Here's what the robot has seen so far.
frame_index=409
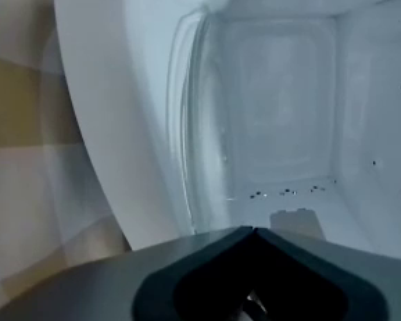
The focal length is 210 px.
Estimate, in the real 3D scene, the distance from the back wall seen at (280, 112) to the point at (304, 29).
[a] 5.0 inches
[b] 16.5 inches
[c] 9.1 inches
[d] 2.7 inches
a
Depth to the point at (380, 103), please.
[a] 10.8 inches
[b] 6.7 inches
b
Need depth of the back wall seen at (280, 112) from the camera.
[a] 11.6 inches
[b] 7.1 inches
a
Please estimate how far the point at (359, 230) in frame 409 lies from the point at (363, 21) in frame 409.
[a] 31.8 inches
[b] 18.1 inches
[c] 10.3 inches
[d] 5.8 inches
c
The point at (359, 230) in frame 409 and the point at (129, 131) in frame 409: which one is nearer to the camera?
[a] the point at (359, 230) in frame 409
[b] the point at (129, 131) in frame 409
b
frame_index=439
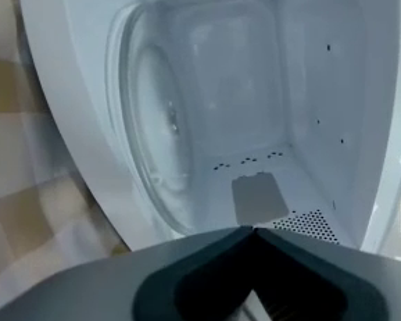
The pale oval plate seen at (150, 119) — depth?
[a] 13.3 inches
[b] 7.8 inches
b
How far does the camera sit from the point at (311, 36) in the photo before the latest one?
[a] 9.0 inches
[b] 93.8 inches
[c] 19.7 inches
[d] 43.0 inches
a
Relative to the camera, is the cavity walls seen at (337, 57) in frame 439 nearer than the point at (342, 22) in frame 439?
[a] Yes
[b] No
b
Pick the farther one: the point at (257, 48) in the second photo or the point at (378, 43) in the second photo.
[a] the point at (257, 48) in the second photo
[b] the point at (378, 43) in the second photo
a
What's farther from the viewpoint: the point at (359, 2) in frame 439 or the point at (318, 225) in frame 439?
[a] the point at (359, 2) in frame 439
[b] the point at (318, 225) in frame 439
b
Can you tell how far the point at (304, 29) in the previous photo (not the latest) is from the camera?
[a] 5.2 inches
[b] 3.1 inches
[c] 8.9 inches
c
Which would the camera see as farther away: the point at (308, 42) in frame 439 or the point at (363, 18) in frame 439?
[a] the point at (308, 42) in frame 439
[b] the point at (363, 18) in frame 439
a
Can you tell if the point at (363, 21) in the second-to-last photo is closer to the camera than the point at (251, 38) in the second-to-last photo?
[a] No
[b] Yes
b
